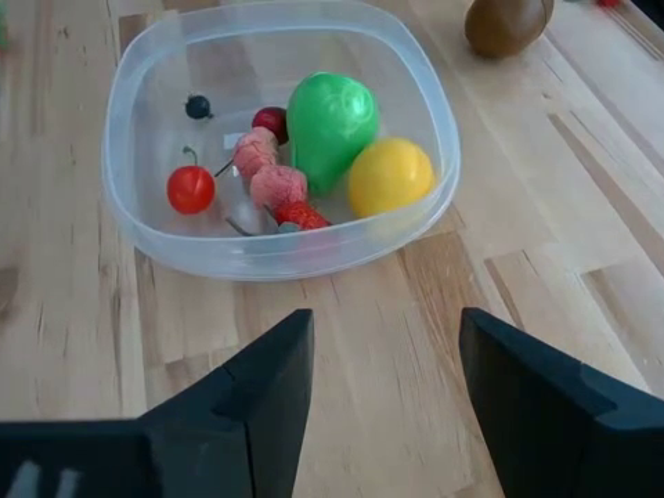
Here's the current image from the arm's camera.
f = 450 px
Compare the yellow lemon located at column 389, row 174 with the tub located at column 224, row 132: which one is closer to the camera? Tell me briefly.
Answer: The nearer one is the yellow lemon.
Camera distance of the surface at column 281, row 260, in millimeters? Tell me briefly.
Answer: 195mm or so.
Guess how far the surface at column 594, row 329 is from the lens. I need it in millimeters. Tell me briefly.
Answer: 217mm, roughly.
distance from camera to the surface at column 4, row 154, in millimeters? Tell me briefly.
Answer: Around 275mm.
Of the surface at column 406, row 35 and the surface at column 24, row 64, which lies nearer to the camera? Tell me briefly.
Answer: It's the surface at column 406, row 35.
